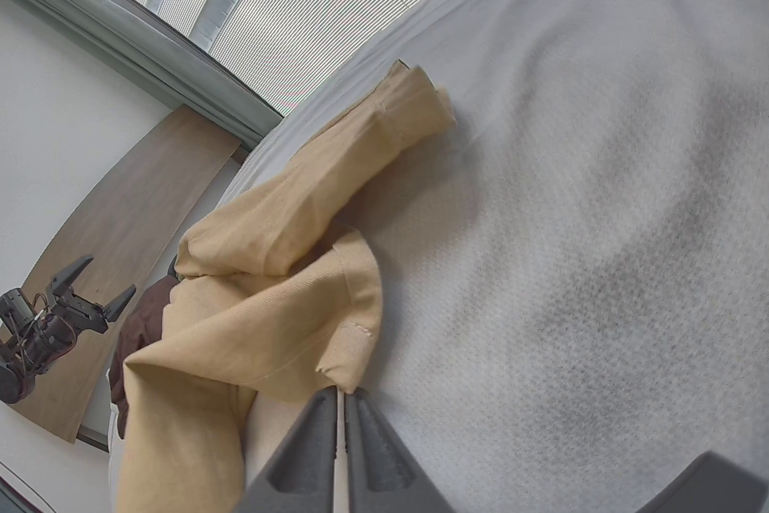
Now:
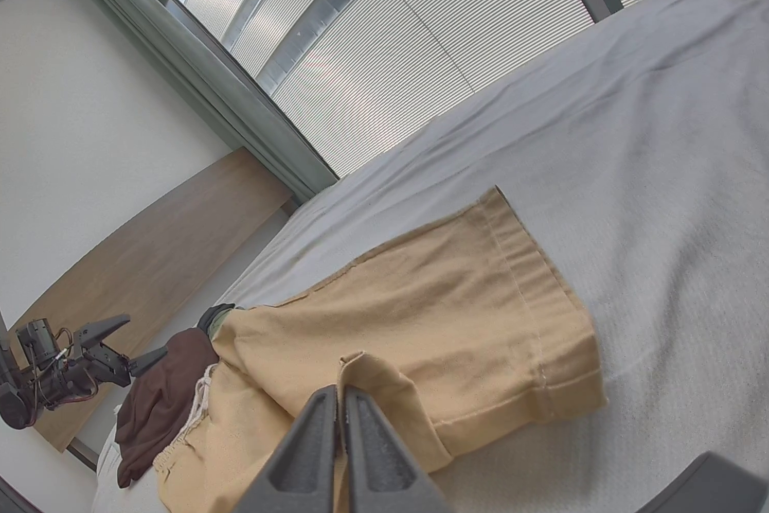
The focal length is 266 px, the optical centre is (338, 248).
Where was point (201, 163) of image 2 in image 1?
[143, 129]
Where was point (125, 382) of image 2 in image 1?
[103, 328]
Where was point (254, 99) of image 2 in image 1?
[187, 54]
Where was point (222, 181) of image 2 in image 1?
[168, 142]
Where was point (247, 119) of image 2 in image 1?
[183, 75]
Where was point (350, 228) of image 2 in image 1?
[290, 143]
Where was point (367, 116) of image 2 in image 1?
[303, 51]
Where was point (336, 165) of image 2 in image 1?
[280, 105]
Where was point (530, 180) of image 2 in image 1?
[431, 47]
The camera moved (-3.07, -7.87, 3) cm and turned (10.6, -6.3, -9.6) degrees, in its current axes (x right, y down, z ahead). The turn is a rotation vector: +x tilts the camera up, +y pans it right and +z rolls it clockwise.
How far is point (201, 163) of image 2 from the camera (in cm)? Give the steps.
Same point in image 1: (143, 129)
Lens distortion: too large to triangulate
Depth by eye ≈ 122.1 cm
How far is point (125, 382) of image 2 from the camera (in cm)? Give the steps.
Same point in image 1: (103, 328)
Lens distortion: too large to triangulate
Depth by eye ≈ 30.3 cm
